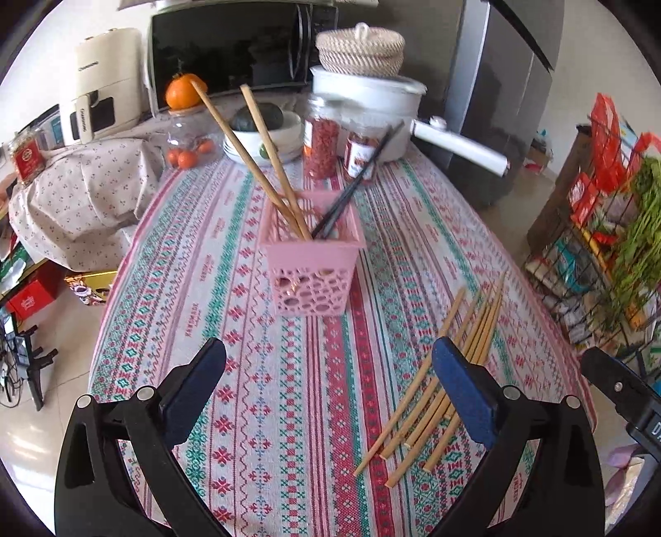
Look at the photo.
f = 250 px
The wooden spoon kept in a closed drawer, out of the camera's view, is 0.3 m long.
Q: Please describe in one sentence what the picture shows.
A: Two dark grippers reach towards a table with a patterned cloth, on which stand a pink basket holding sticks, several loose wooden sticks, jars and a white pot with a woven basket on top.
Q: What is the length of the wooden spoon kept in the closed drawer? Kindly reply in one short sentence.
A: The wooden spoon is 0.3 m long.
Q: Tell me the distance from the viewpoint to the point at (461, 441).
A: approximately 0.167 m
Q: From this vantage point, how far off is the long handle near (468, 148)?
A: approximately 0.398 m
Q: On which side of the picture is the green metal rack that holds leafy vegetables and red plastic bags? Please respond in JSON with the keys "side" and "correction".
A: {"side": "right", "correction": "The rack is black, not green."}
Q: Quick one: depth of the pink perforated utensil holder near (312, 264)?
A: approximately 0.196 m
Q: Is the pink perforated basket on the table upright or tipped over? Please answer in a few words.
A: It is upright.
